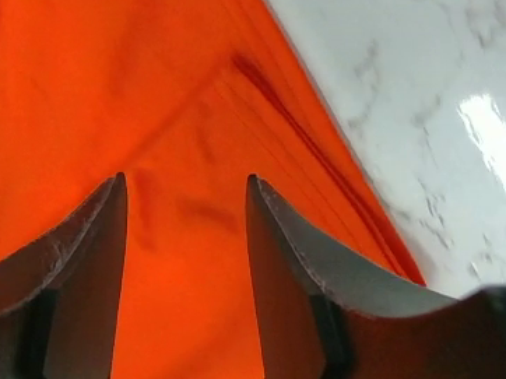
How far ahead along the tool axis is the orange cloth at 71,32 from the TCP? In mm, please. Answer in a sentence. In the gripper's forward direction, the gap from the tips to the orange cloth at 71,32 measures 143 mm.
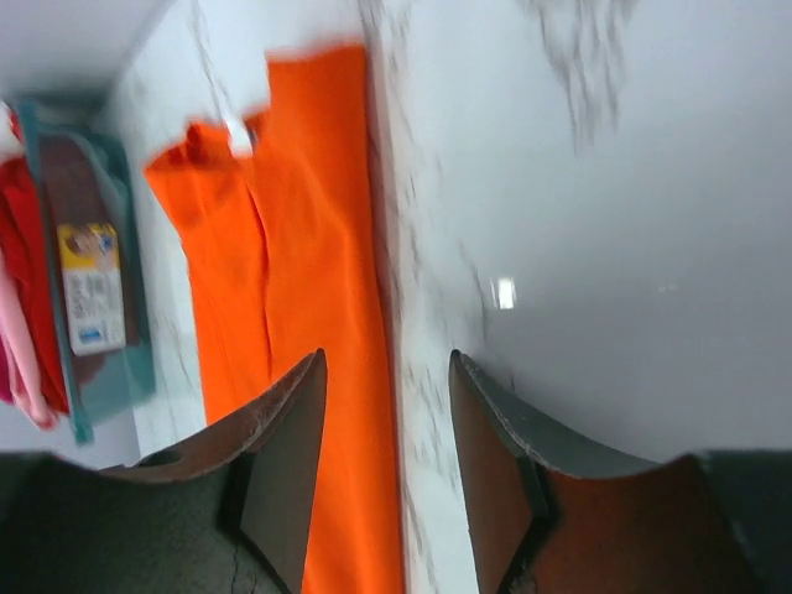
How far ahead along the tool axis is the orange cloth at 274,223 from the TCP? In mm, please. Answer in a sentence. In the gripper's forward direction, the gap from the tips to the orange cloth at 274,223 measures 82 mm.
